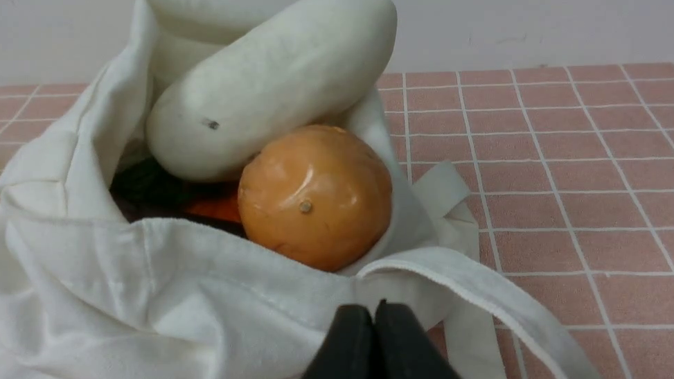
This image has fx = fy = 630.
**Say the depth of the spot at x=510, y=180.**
17.7 inches

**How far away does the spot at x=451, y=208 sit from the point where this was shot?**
13.4 inches

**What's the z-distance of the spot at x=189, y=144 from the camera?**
11.4 inches

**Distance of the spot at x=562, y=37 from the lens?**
22.4 inches

